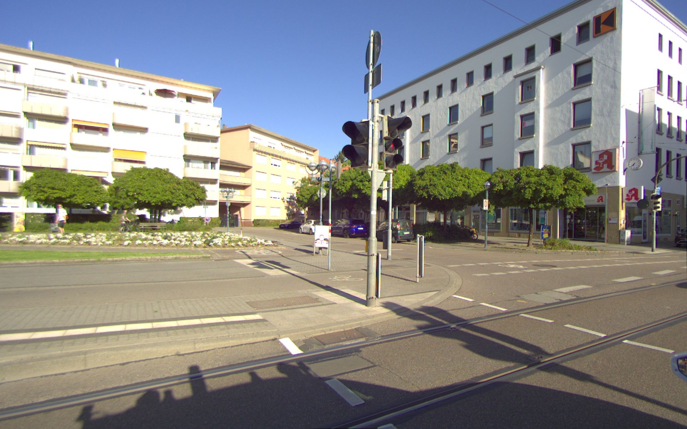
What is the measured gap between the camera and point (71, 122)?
40.2 m

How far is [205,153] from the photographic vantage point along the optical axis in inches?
1818

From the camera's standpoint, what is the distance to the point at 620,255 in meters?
16.9

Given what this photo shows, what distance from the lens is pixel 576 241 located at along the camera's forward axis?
24.5 m

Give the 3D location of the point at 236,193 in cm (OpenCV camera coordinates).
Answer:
(-1706, -349, 5480)

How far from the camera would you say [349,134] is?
19.6 ft

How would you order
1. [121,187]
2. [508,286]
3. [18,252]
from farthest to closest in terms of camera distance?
[121,187], [18,252], [508,286]

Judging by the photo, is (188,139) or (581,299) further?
(188,139)

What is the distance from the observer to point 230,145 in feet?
192

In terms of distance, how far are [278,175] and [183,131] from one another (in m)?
20.1

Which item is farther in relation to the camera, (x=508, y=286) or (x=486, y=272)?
(x=486, y=272)

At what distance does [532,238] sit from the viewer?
26505mm

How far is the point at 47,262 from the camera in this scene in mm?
10753

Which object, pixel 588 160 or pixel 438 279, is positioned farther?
pixel 588 160

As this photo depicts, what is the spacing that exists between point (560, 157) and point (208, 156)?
41006 mm

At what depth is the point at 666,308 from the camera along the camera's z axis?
6.36 meters

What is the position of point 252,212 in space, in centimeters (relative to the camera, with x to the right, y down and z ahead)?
(-1512, -79, 5710)

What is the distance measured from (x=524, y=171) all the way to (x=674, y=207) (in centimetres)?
1969

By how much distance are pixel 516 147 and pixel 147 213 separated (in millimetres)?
42387

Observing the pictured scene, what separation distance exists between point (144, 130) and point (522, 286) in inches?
1877

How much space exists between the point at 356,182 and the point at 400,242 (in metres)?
7.82

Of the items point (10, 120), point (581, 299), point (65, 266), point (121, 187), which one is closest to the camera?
point (581, 299)

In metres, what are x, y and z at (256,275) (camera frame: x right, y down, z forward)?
(-2.32, 1.45, 9.07)
